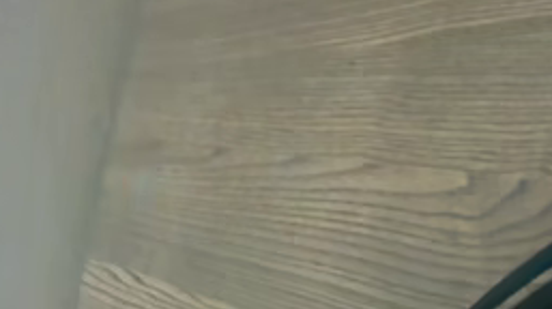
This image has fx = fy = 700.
What is the distance between the surface at (465, 54) and the surface at (482, 99), measured point to point, in millimeters? Leave out the unit. Answer: 34
hey which is further back, the surface at (110, 3) or the surface at (540, 123) Answer: surface at (110, 3)
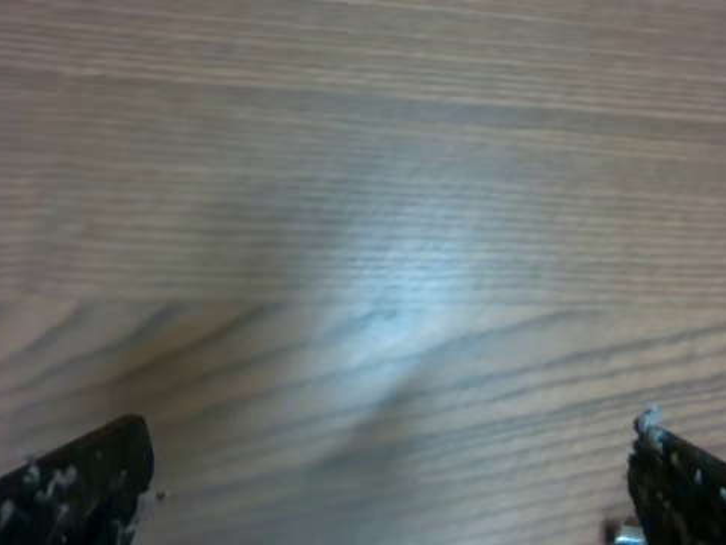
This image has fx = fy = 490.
What is the distance between the surface at (201, 447) and the surface at (173, 362), measured point to point, in millimeters? Leave out the unit. Answer: 33
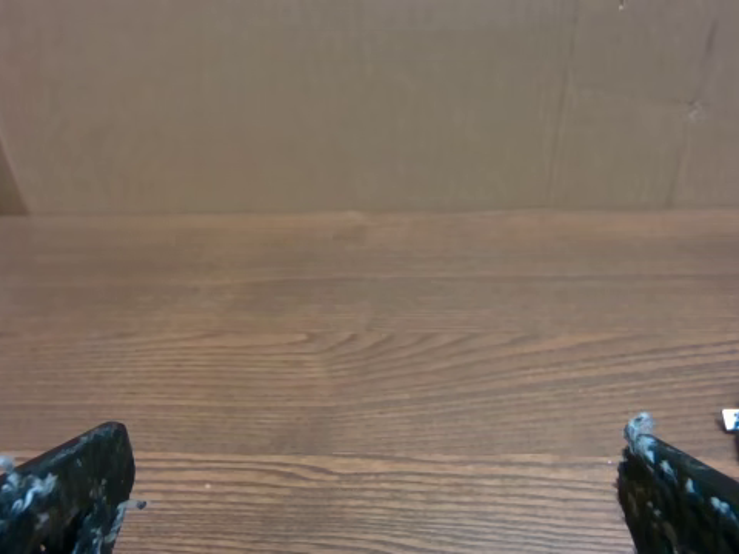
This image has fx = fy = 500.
What is the distance between the surface at (379, 487) and the surface at (550, 448), measured point to point, in millimeters? Leave out the unit. Answer: 105
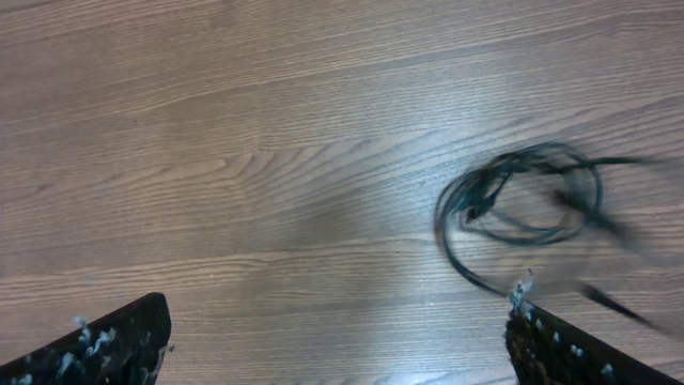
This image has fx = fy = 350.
What is the distance between the surface at (49, 360) and the surface at (114, 105), measured point to point, in millimeters? Leave out the unit. Answer: 503
